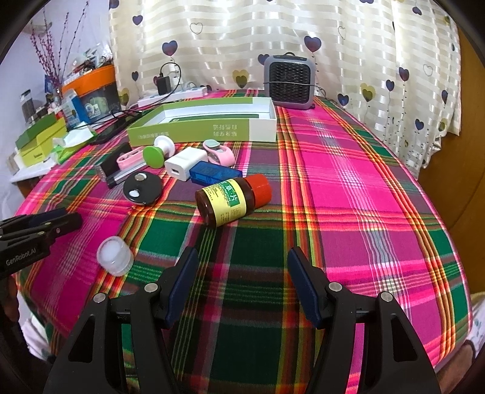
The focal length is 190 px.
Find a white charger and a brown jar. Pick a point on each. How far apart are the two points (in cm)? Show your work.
White charger: at (179, 164), depth ≈ 18.3 cm
Brown jar: at (224, 201), depth ≈ 12.9 cm
Offset across the image ≈ 6.5 cm
Depth offset = 18.3 − 12.9 = 5.4 cm
Straight-line distance = √(offset across the image² + depth offset²) = √(6.5² + 5.4²) = 8.5 cm
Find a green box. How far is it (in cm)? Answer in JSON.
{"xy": [221, 119], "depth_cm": 23.4}
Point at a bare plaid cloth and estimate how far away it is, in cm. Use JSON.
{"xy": [344, 197], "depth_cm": 16.6}
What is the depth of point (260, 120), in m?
0.231
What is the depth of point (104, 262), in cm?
10.2
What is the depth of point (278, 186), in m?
0.181
